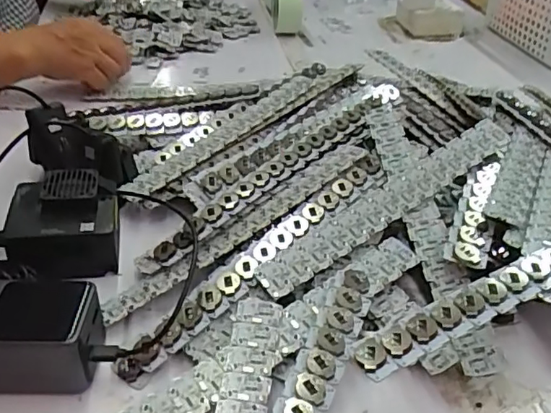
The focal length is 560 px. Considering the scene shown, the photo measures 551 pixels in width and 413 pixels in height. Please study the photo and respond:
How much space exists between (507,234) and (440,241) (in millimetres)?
47

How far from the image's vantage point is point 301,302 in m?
0.39

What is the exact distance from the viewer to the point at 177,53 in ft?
2.64

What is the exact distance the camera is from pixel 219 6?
0.98 metres

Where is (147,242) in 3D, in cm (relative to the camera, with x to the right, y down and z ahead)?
(-10.2, 2.9, 45.1)

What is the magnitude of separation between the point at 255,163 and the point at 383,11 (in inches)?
23.97

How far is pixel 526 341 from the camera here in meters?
0.40

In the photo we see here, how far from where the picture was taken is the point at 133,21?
878 mm

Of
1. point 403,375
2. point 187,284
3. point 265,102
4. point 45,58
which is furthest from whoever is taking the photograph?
point 45,58

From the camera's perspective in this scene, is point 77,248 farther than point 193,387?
Yes

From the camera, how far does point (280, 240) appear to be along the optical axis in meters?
0.42

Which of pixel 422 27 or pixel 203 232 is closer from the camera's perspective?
pixel 203 232

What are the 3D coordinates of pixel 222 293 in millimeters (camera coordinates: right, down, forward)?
(-38, 61, 395)

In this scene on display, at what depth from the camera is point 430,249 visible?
417 millimetres

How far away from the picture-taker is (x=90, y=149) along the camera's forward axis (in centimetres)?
47.5

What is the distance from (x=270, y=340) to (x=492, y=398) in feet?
0.49

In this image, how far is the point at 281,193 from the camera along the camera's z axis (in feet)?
1.53

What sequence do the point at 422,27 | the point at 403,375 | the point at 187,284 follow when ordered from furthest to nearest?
1. the point at 422,27
2. the point at 187,284
3. the point at 403,375

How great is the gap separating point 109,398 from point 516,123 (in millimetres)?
418

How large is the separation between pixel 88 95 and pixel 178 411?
18.53 inches

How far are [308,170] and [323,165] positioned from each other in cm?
1.4

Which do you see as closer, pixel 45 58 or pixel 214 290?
pixel 214 290

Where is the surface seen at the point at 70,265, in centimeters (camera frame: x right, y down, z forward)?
(-15.9, 4.6, 43.8)
